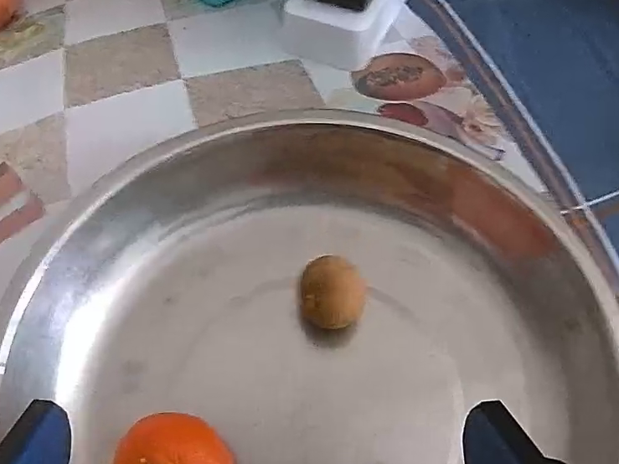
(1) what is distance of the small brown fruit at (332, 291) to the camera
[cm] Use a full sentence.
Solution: The camera is separated from the small brown fruit at (332, 291) by 18.3 cm.
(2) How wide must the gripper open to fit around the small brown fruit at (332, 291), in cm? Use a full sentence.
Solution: The width across the small brown fruit at (332, 291) works out to 2.5 cm.
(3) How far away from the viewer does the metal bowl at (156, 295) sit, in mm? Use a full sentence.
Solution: From the viewpoint of this photo, the metal bowl at (156, 295) is 207 mm away.
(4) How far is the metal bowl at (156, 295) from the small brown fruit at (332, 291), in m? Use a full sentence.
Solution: Taking depth into account, the metal bowl at (156, 295) and the small brown fruit at (332, 291) are 0.073 m apart.
